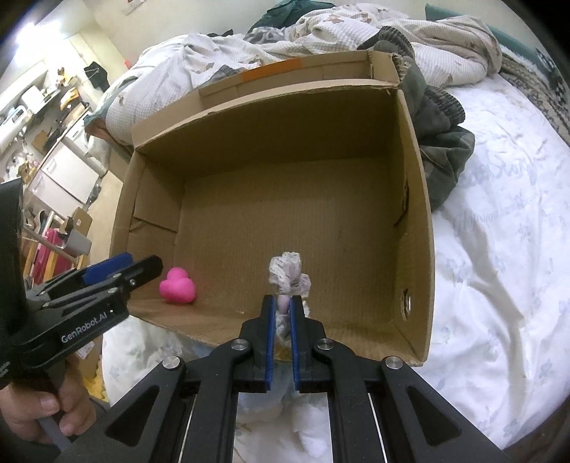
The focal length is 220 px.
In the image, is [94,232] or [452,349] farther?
[94,232]

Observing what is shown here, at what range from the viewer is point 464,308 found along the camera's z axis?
15.3 cm

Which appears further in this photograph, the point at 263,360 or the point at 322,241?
the point at 322,241

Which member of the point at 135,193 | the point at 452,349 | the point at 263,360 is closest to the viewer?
the point at 263,360

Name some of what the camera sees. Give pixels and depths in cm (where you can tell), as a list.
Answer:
- white floral duvet [499,249]
- beige floral scrunchie [288,271]: 13.6 cm
- dark camouflage garment [444,141]: 17.4 cm
- pink rubber duck [177,285]: 22.6 cm
- open cardboard box [271,149]: 21.9 cm

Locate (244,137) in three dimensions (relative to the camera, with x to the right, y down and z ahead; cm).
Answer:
(-3.9, -10.9, 19.8)

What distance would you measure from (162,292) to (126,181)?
0.452 ft

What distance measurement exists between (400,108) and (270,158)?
0.516 feet

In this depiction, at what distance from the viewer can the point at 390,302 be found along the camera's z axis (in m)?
0.182

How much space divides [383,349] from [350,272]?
0.093m

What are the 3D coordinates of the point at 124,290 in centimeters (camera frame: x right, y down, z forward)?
(-11.2, 3.1, 12.3)

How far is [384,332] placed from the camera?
155 mm

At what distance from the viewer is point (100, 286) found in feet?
0.337

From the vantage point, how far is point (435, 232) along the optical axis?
0.202 metres

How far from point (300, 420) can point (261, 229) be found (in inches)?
7.92

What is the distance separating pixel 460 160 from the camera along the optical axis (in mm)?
166

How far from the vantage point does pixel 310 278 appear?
0.698 ft

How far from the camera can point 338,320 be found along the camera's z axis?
0.632 ft
